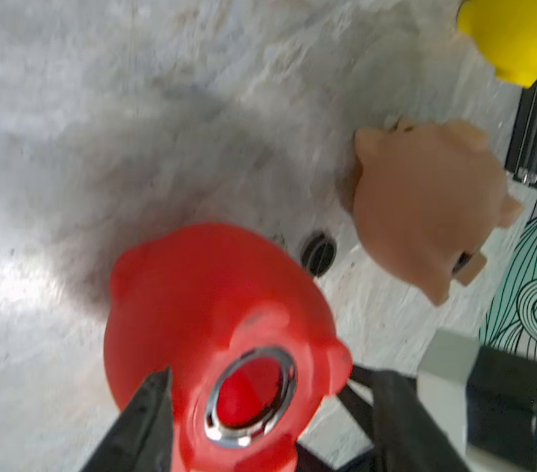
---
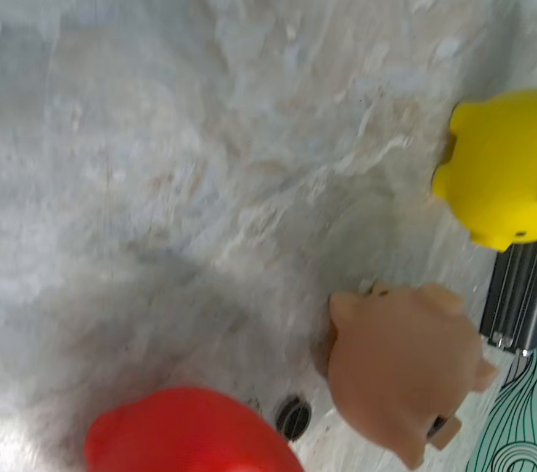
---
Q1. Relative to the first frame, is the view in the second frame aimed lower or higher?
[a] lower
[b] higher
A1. [b] higher

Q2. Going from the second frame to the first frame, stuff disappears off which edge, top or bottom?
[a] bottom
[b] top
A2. [b] top

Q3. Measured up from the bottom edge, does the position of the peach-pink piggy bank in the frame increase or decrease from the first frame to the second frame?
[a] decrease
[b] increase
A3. [a] decrease

